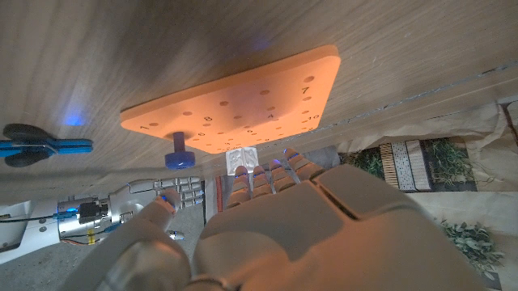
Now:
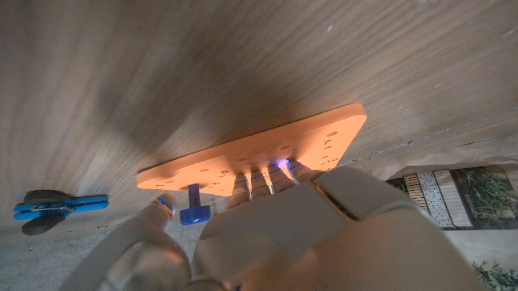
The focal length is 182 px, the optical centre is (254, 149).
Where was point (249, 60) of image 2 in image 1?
out of view
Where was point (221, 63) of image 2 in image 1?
out of view
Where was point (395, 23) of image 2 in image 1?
out of view
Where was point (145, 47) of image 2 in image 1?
out of view
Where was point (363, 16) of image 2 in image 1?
out of view
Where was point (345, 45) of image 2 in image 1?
out of view
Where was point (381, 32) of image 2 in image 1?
out of view
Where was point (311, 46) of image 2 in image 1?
out of view
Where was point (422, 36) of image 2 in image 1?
out of view
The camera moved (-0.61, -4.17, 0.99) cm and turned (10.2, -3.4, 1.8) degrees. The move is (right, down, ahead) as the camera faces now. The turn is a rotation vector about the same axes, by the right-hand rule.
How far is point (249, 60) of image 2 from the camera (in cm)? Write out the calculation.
In image 1: out of view, so can't triangulate
Estimated depth ~ 5.7 cm
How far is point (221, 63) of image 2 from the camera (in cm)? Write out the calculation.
In image 1: out of view, so can't triangulate
Estimated depth ~ 5.7 cm
